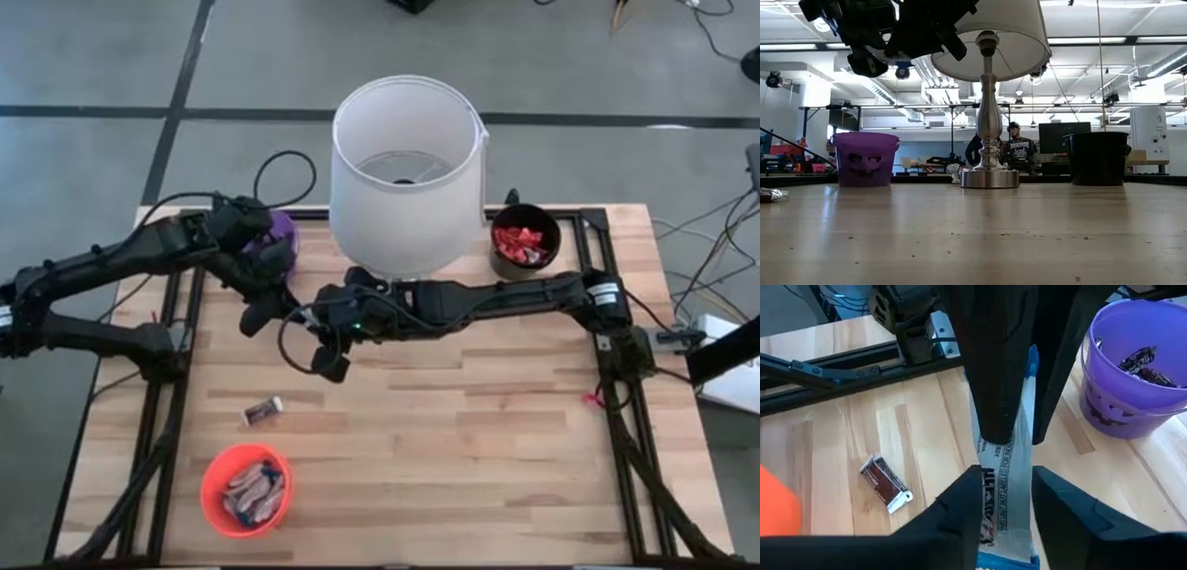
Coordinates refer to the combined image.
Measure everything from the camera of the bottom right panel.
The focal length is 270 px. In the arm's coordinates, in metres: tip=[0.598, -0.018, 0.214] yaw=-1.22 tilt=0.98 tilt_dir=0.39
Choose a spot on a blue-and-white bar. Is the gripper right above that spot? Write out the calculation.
Blue-and-white bar: at (1002, 494)
Spot straight below the gripper: (1014, 481)
Error right in the picture ≈ -0.005 m
Error up in the picture ≈ -0.009 m
Picture right, in the arm's axes = (cos(yaw), sin(yaw)) = (cos(-1.22), sin(-1.22)) = (0.344, -0.939)
Picture up, in the arm's axes = (-sin(yaw), cos(yaw)) = (0.939, 0.344)
Move = error right × picture right + error up × picture up = -0.005 × (0.344, -0.939) + (-0.009) × (0.939, 0.344) = (-0.010, 0.002) m
Target = tip + move = (0.598, -0.018) + (-0.010, 0.002) = (0.588, -0.016) m
Length of the move = √((-0.010)² + 0.002²) = 0.010 m
Lined up (within 0.02 m)? 0.010 < 0.02, so yes
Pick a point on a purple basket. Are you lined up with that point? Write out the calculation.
Purple basket: at (1157, 364)
Spot straight below the gripper: (1014, 481)
Error right in the picture ≈ 0.204 m
Error up in the picture ≈ 0.237 m
Picture right, in the arm's axes = (cos(yaw), sin(yaw)) = (cos(-1.22), sin(-1.22)) = (0.344, -0.939)
Picture up, in the arm's axes = (-sin(yaw), cos(yaw)) = (0.939, 0.344)
Move = error right × picture right + error up × picture up = 0.204 × (0.344, -0.939) + 0.237 × (0.939, 0.344) = (0.293, -0.110) m
Target = tip + move = (0.598, -0.018) + (0.293, -0.110) = (0.891, -0.128) m
Length of the move = √(0.293² + (-0.110)²) = 0.313 m
Lined up (within 0.02 m)? 0.313 ≥ 0.02, so no
